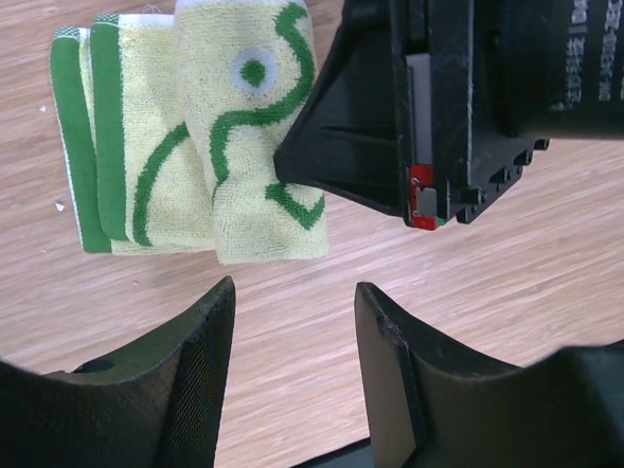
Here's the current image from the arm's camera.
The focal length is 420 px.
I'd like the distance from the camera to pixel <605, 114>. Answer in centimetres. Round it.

9 cm

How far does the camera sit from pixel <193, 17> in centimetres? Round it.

17 cm

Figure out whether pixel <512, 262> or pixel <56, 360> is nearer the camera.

pixel <56, 360>

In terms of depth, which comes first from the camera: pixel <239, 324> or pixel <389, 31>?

pixel <389, 31>

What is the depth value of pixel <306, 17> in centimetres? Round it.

18 cm

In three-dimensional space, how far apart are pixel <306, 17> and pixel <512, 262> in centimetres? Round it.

21 cm

